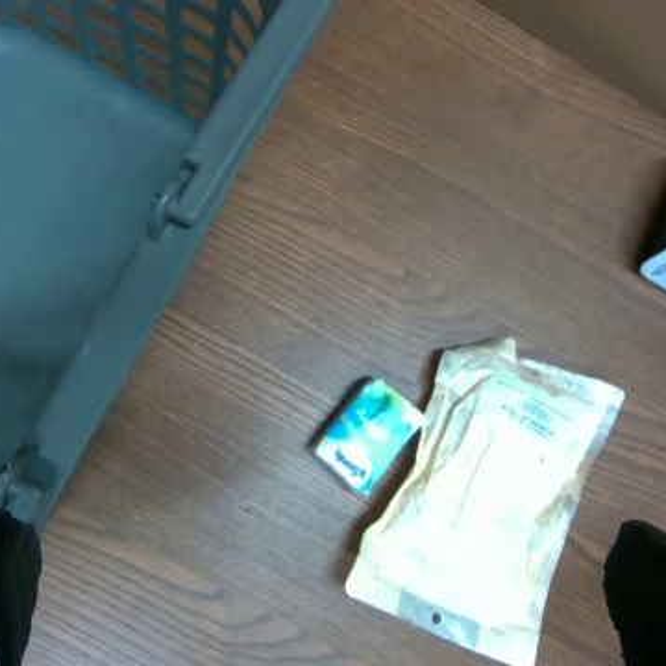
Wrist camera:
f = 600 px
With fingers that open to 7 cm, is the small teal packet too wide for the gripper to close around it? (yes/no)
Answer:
No.
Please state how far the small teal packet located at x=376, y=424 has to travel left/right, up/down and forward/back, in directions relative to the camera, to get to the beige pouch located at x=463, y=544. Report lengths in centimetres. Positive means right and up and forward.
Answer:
(6.3, -8.7, -0.4)
